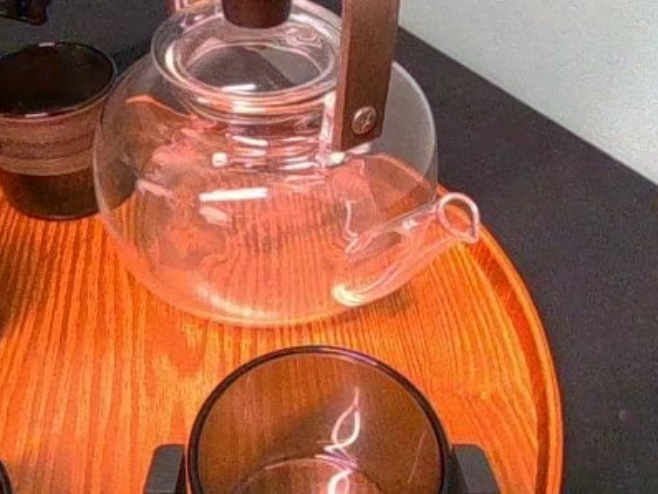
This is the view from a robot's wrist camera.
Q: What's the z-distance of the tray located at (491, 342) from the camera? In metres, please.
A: Approx. 0.265 metres
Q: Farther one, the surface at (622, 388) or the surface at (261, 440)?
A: The surface at (622, 388)
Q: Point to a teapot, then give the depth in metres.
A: (261, 178), 0.225 metres
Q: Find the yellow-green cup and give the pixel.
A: Not visible
